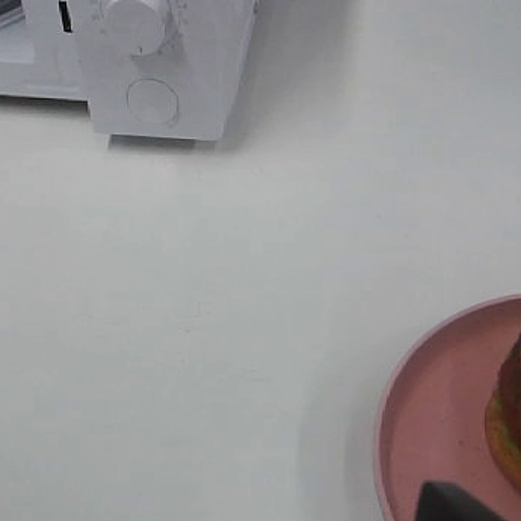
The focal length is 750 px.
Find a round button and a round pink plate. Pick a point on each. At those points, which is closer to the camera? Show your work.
Round button: at (153, 101), depth ≈ 50.3 cm
Round pink plate: at (441, 384), depth ≈ 39.0 cm
Comparison: 39.0 < 50.3
Closer to the camera: round pink plate
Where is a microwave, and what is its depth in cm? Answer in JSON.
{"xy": [153, 67], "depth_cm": 48.2}
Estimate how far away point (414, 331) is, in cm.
43.0
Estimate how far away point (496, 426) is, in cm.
35.1
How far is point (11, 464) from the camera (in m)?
0.394
